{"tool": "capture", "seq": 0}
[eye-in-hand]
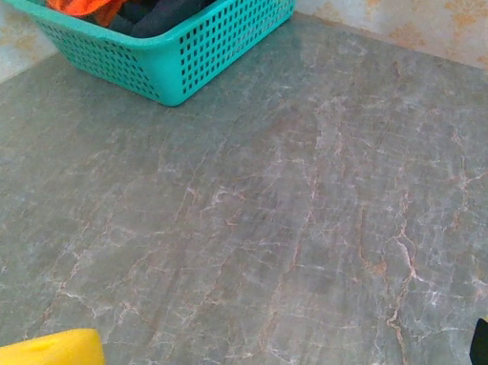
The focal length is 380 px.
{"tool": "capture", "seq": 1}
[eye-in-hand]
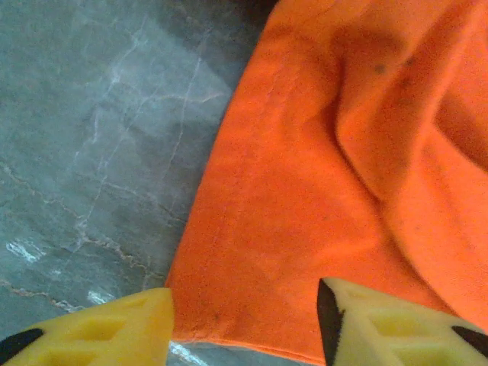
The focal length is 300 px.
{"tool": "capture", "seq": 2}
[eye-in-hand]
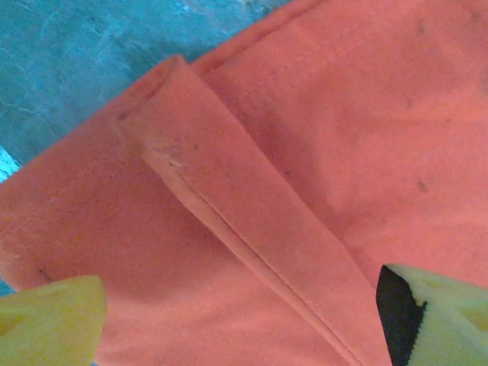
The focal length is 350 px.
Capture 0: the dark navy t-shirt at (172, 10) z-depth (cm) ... 37.8
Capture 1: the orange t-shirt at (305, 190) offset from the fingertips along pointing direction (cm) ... 3.6
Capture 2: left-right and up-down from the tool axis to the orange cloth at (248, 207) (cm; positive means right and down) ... +0.3, -0.8
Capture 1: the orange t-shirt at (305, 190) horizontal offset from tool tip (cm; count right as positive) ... +2.4
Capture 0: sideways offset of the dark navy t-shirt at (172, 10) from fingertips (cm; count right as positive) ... -11.7
